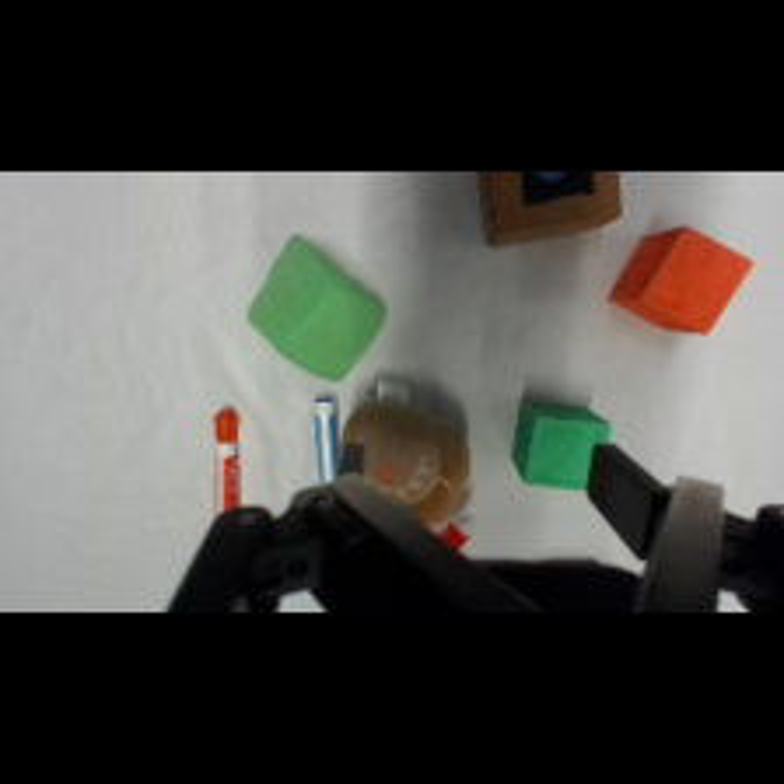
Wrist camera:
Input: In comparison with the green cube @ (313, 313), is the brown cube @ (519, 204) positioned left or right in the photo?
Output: right
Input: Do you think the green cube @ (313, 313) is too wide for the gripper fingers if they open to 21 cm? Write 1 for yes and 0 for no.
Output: 0
